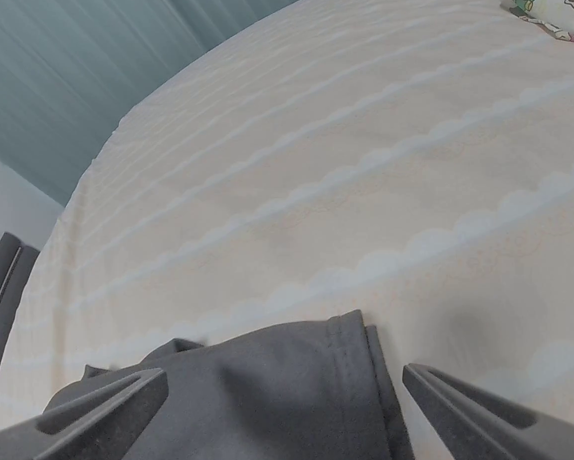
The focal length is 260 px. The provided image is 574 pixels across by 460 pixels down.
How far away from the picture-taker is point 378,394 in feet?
0.30

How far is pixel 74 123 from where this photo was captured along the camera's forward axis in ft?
4.29

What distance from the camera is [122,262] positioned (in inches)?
10.36

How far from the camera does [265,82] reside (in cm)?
36.2

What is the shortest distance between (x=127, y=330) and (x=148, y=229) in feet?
0.40

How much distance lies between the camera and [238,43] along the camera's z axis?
0.72m

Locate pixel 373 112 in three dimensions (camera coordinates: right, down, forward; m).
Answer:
(0.075, -0.101, 0.207)

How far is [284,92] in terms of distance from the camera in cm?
31.0

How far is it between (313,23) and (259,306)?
587mm

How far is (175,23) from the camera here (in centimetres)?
103.6

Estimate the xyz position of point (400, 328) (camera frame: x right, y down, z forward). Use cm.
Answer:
(5.3, 4.6, 11.1)

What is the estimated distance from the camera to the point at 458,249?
117 millimetres

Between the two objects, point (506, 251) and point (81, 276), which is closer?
point (506, 251)

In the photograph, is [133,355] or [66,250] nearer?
[133,355]

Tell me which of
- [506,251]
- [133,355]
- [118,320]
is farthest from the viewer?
[118,320]

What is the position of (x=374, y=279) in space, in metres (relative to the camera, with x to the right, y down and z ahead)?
(0.046, 0.026, 0.130)

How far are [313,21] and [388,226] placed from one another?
56.1cm

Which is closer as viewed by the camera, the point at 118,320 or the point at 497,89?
the point at 497,89

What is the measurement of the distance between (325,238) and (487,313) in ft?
0.32

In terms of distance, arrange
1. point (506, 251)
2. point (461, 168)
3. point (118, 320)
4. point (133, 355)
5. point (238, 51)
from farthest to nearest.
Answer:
point (238, 51) → point (118, 320) → point (133, 355) → point (461, 168) → point (506, 251)

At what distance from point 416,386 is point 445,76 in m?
0.25

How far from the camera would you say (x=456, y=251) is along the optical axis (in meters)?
0.12

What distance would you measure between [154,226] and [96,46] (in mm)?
1530
